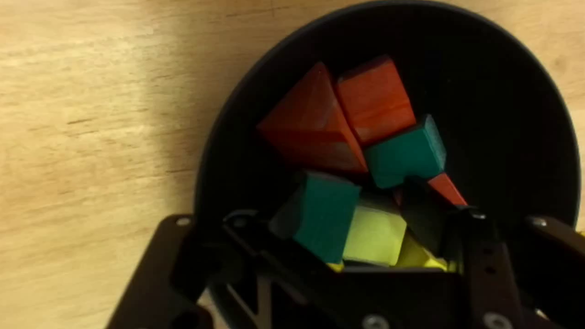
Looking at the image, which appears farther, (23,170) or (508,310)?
(23,170)

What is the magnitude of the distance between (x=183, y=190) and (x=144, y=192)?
0.067ft

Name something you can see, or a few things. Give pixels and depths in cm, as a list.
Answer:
- yellow-green block [374, 236]: 16.6 cm
- sloping red pyramid [315, 131]: 14.9 cm
- green block [330, 220]: 15.1 cm

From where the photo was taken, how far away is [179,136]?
182 millimetres

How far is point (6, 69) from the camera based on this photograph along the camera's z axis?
0.536 ft

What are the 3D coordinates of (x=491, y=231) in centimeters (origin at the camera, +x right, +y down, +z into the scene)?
(6.6, 2.2, 11.1)

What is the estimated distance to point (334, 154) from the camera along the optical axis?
157 mm

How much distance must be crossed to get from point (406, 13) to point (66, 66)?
0.161 m

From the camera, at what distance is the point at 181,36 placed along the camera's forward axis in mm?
176

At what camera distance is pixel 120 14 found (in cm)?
16.9

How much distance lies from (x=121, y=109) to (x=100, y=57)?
27 mm

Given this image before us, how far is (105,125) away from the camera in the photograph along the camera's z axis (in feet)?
0.573

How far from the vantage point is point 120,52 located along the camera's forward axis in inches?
6.75

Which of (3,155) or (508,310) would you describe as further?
(3,155)

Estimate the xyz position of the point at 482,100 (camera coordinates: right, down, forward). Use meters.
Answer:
(0.095, -0.032, 0.169)

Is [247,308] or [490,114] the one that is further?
[490,114]

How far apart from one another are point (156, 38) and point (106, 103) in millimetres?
42

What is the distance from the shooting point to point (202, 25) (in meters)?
0.177
